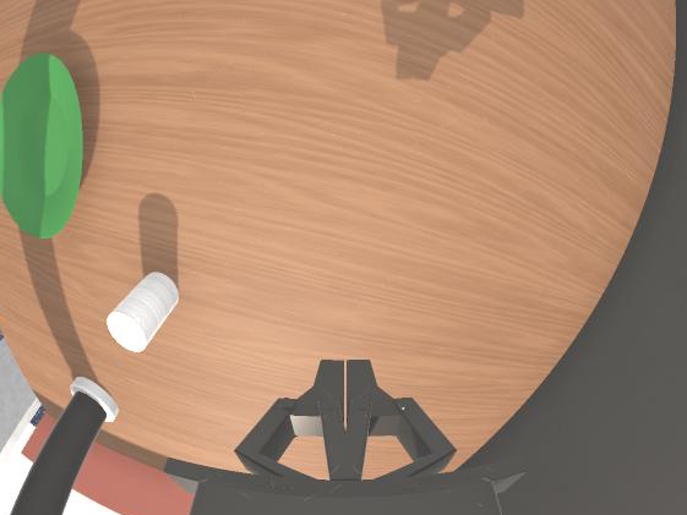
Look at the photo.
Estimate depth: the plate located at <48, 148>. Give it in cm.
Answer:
16.3 cm
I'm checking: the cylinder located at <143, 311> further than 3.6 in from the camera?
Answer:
Yes
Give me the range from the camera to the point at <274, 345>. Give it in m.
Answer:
0.262 m
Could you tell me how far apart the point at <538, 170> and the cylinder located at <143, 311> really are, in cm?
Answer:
32.7 cm
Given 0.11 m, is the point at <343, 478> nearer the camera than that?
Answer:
Yes
